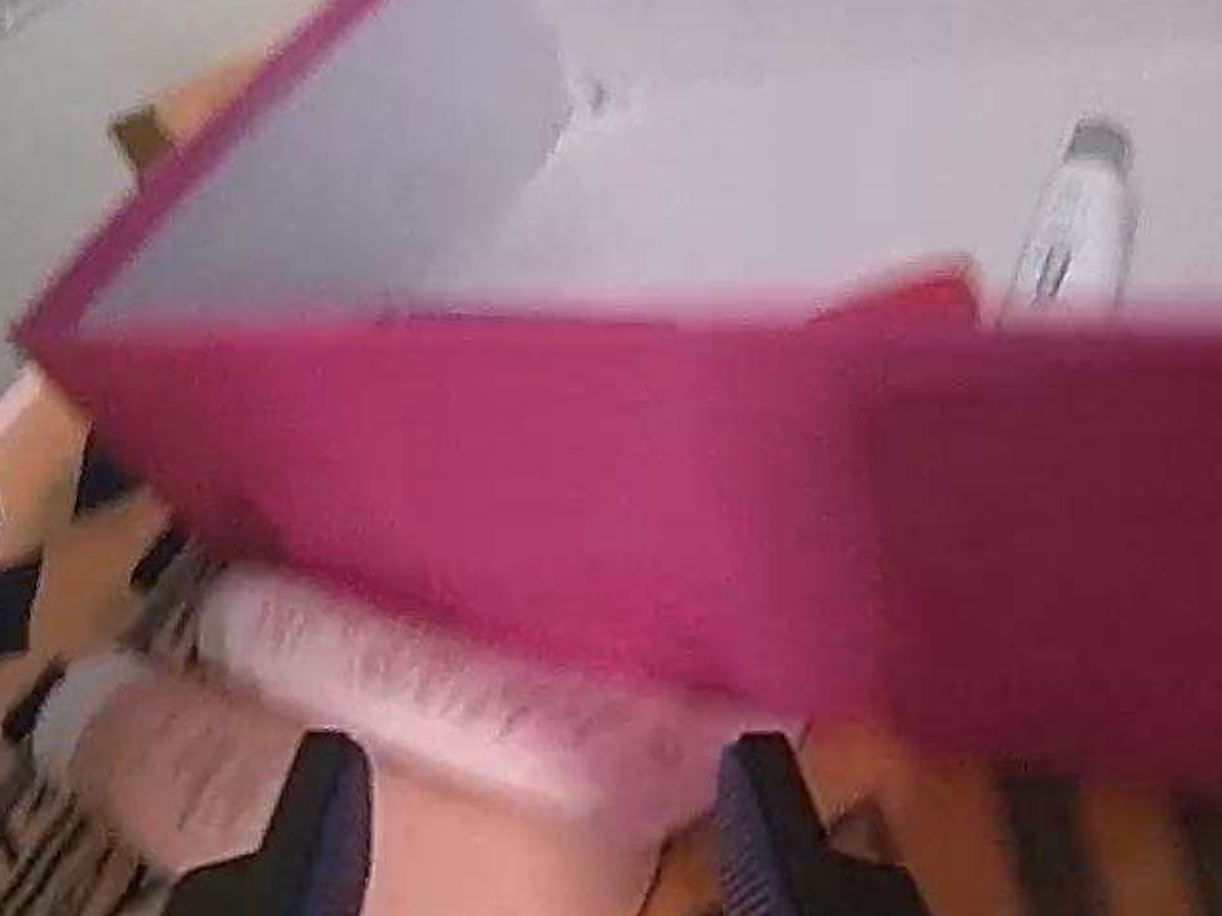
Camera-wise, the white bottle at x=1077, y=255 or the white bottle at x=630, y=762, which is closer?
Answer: the white bottle at x=630, y=762
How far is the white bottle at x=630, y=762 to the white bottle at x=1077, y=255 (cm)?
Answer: 14.8 cm
